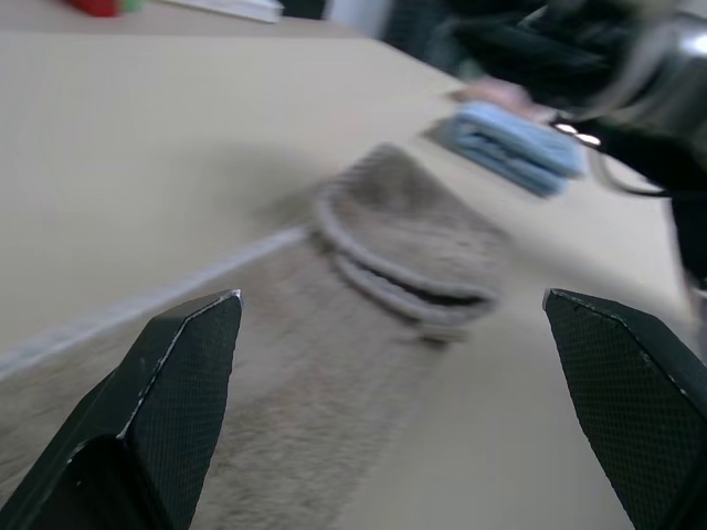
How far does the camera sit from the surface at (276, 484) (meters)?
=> The distance from the camera to the surface at (276, 484) is 0.142 m.
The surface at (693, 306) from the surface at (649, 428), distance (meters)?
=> Measured in 3D, the distance from the surface at (693, 306) to the surface at (649, 428) is 0.411 m.
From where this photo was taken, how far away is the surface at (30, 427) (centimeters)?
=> Looking through the camera, the surface at (30, 427) is about 13.0 cm away.
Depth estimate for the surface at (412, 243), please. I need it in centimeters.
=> The surface at (412, 243) lies at roughly 28.5 cm from the camera.
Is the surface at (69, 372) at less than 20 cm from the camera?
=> Yes.
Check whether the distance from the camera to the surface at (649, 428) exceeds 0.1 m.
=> No.
